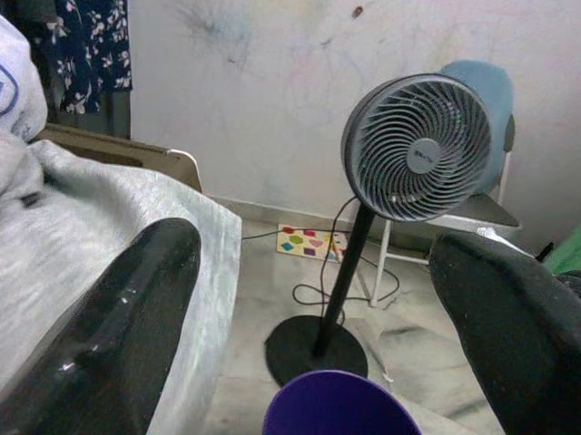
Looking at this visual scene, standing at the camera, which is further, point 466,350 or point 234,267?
point 234,267

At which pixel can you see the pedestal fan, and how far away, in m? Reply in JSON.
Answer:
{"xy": [408, 147], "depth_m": 0.631}

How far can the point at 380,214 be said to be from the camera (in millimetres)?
672

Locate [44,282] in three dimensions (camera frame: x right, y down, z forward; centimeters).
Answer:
(-10.5, 2.7, 15.6)

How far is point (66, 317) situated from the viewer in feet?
0.199

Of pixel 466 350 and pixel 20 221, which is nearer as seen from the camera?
pixel 466 350

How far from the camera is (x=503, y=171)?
4.296 ft

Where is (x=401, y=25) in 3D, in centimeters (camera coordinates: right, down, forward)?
(36.2, -63.8, 122.0)

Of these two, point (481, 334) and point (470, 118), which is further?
point (470, 118)

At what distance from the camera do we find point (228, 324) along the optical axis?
22.5 centimetres

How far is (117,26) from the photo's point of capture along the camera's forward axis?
3.171 feet

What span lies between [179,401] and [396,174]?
1.825 ft

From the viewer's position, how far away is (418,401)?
975 mm

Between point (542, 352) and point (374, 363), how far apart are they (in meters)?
1.075

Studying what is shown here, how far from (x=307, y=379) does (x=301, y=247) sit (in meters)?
0.777

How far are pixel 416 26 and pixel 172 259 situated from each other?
4.535ft

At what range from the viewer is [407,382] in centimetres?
101.8

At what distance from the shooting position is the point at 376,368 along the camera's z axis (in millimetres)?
1036
